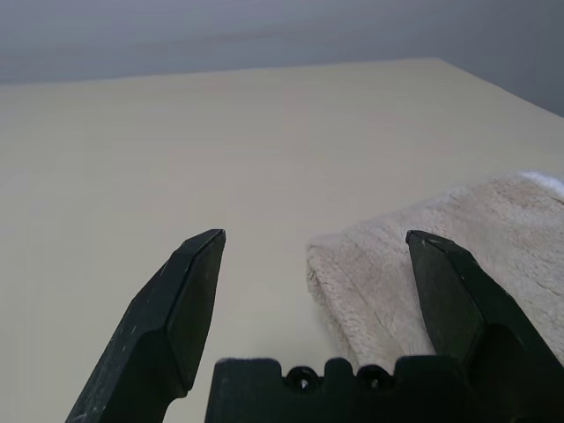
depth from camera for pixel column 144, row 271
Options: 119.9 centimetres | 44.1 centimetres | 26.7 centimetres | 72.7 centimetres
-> 26.7 centimetres
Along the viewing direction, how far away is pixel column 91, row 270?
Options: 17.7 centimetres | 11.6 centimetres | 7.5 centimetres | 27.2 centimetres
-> 27.2 centimetres
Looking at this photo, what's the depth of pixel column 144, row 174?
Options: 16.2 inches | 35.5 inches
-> 16.2 inches
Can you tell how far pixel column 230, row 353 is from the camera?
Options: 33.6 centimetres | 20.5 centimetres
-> 20.5 centimetres
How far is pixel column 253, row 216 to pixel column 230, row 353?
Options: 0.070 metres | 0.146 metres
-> 0.146 metres
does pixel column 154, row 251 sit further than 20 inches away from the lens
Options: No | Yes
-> No
